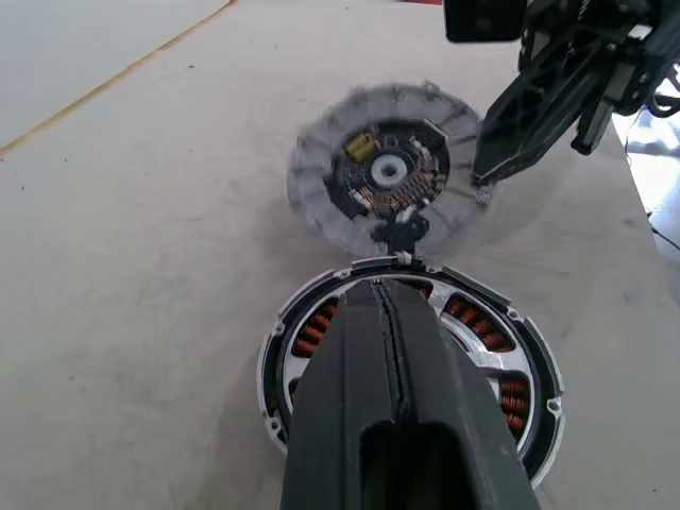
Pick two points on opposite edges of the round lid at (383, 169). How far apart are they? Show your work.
Actual size: about 7.9 cm
Opposite edges: (287, 172), (472, 168)
Size in pixels = sqrt((472 - 287)^2 + (172 - 168)^2) = 185 px
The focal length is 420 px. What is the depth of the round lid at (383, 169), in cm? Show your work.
Distance = focal length * actual size / size in pixels = 420 * 7.9 / 185 = 17.9 cm
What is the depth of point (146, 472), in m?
0.133
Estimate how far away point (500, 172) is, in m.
0.168
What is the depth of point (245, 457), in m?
0.136
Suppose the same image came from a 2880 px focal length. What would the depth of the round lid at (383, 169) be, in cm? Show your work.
Distance = focal length * actual size / size in pixels = 2880 * 7.9 / 185 = 123.0 cm
